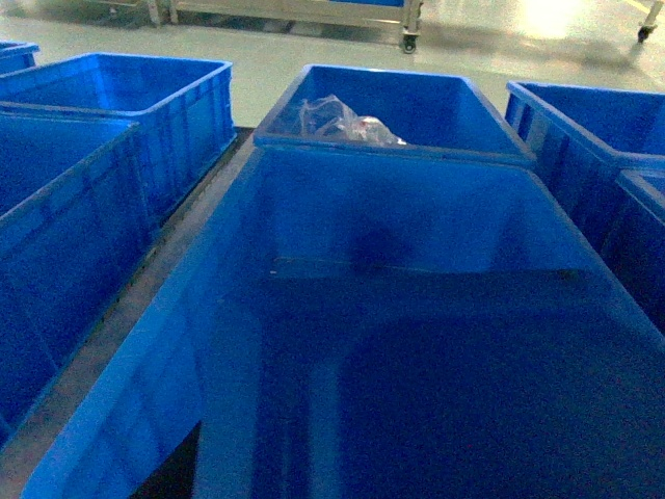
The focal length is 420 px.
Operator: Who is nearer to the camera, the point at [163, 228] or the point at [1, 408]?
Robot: The point at [1, 408].
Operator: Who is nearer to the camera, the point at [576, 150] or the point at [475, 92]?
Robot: The point at [576, 150].
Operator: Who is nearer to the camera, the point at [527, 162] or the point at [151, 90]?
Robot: The point at [527, 162].
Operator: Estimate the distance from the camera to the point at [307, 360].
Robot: 6.0 inches.
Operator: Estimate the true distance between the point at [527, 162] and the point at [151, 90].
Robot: 32.5 inches.
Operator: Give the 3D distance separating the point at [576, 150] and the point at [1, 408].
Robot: 28.1 inches.
